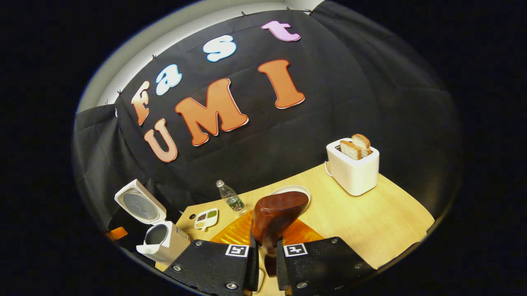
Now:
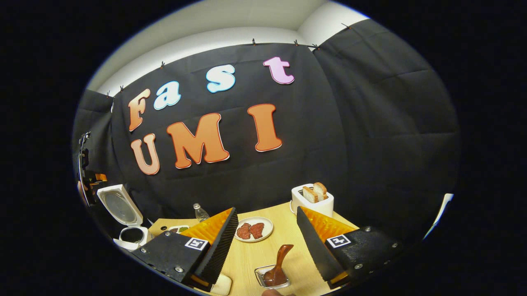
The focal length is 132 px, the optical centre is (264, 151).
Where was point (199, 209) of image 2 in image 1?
[223, 187]
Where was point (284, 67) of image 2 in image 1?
[285, 28]
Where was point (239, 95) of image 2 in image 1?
[244, 58]
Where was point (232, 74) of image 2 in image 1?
[231, 41]
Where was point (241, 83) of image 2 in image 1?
[244, 47]
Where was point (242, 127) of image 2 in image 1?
[255, 87]
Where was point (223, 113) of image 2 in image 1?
[232, 77]
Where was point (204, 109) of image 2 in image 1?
[210, 78]
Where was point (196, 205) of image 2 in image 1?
[219, 183]
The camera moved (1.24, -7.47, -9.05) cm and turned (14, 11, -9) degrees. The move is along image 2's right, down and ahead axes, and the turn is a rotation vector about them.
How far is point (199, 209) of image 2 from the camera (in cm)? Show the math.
Match in image 1: (223, 187)
Lens distortion: too large to triangulate
Estimated depth ≈ 52.0 cm
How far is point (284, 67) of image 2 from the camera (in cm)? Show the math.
Match in image 1: (285, 28)
Lens distortion: too large to triangulate
Estimated depth ≈ 82.4 cm
